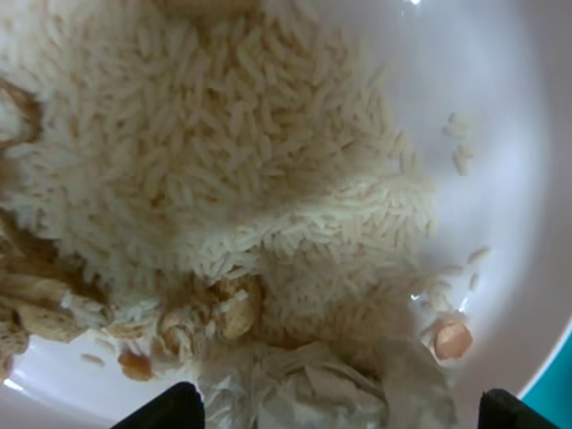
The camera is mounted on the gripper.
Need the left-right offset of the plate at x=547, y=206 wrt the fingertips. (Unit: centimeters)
right by 4.7 centimeters
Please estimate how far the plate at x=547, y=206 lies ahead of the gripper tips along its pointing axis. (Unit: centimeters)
2.3 centimeters
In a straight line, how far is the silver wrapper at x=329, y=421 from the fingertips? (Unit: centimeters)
0.5 centimeters
